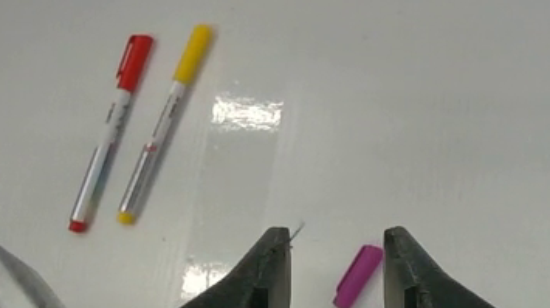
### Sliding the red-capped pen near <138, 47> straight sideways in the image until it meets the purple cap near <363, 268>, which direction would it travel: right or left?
right

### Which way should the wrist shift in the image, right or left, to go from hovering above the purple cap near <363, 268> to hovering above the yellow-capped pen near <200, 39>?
left

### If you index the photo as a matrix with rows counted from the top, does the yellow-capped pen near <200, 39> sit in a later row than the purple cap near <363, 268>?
no

